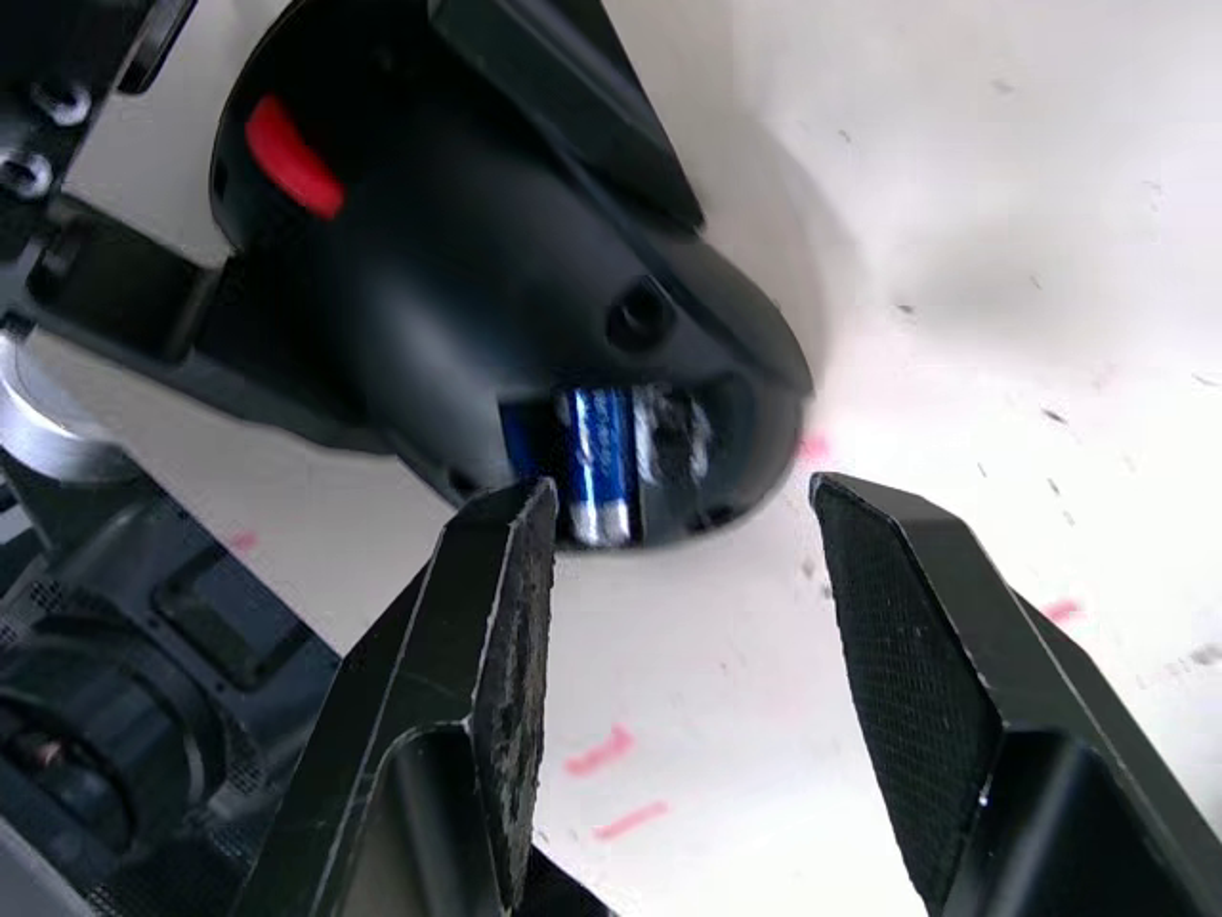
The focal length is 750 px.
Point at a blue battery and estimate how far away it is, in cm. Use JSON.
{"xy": [600, 453], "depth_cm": 12.1}
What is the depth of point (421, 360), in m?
0.11
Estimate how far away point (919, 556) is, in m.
0.07
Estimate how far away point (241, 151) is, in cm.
11.0
